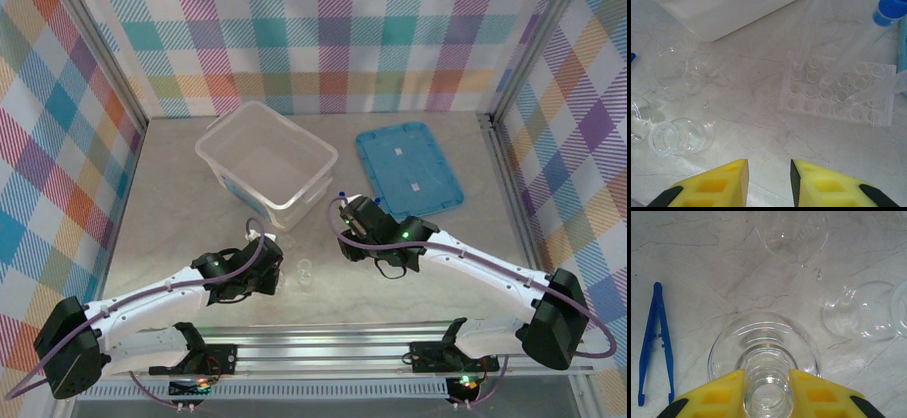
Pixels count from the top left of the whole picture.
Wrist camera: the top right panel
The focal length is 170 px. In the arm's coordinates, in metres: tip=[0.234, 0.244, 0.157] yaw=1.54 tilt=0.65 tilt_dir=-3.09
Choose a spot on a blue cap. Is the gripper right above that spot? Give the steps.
Blue cap: pixel (891, 11)
Spot straight below the gripper: (776, 148)
Error right in the image ≈ 0.065 m
Error up in the image ≈ 0.079 m
Image right, in the arm's axes = (cos(yaw), sin(yaw)) = (cos(1.54), sin(1.54)) = (0.031, 1.000)
Image up, in the arm's axes = (-sin(yaw), cos(yaw)) = (-1.000, 0.031)
Move = error right * image right + error up * image up = 0.065 * (0.031, 1.000) + 0.079 * (-1.000, 0.031) = (-0.077, 0.067) m
Goal = tip + move = (0.234, 0.244) + (-0.077, 0.067) = (0.157, 0.311) m
Distance to move = sqrt((-0.077)^2 + 0.067^2) = 0.102 m
Lined up (within 0.02 m)? 0.102 >= 0.02, so no
